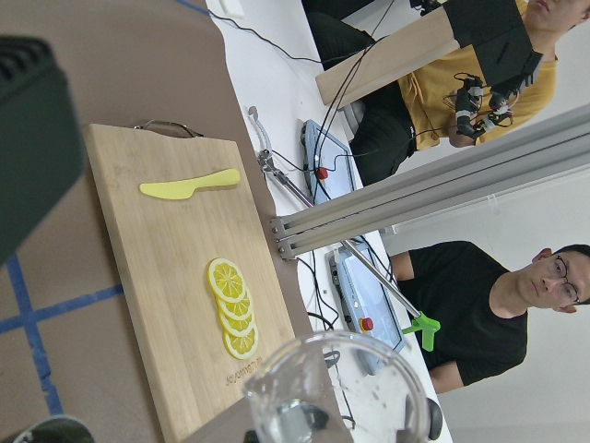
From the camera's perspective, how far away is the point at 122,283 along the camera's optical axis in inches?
16.91

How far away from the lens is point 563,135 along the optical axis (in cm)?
46.7

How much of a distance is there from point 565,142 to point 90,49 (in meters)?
0.545

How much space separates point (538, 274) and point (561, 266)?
2.57 inches

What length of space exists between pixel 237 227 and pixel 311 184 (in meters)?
0.448

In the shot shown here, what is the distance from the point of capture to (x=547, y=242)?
2.194 meters

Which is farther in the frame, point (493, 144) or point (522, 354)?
point (522, 354)

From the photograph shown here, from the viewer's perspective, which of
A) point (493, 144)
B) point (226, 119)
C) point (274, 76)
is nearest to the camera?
point (493, 144)

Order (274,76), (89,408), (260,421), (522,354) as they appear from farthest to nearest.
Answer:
(522,354), (274,76), (89,408), (260,421)

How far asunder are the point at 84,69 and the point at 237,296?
31.2 cm

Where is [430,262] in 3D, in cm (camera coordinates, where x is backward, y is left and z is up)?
(-144.5, -45.4, -14.4)

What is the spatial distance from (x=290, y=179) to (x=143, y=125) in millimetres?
499

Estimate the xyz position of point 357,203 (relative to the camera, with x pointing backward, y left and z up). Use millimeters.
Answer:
(-591, -85, 23)

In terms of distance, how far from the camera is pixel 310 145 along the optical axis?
1058 millimetres

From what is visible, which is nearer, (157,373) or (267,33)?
(157,373)

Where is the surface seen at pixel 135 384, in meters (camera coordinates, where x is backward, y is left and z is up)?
(-0.411, 0.154, -0.158)

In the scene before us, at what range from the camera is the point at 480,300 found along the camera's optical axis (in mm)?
1385

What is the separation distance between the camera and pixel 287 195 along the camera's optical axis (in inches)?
37.04

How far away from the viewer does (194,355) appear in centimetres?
45.7

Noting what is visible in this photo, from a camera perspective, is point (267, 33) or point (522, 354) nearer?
point (267, 33)

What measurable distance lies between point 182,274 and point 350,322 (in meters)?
0.587

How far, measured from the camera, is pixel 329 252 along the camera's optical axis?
1.026m

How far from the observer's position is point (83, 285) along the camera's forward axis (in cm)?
39.8
